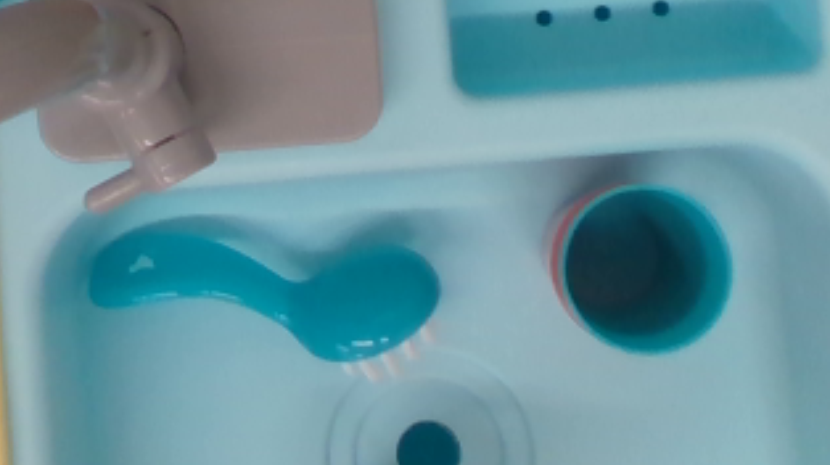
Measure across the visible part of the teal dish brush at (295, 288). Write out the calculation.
Real size ≈ 9.1 cm
Endpoints: (118, 241), (427, 323)
Size in the image = √((427 − 118)² + (323 − 241)²) = 320 px
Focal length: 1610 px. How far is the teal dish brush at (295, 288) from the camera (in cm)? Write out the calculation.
Distance from the camera = focal length × real size ÷ size in the image = 1610 × 9.1 ÷ 320 = 45.8 cm
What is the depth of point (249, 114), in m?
0.390
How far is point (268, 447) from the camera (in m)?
0.462
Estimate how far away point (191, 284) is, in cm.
44.3
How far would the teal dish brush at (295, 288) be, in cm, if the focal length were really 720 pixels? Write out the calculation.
Distance from the camera = focal length × real size ÷ size in the image = 720 × 9.1 ÷ 320 = 20.5 cm
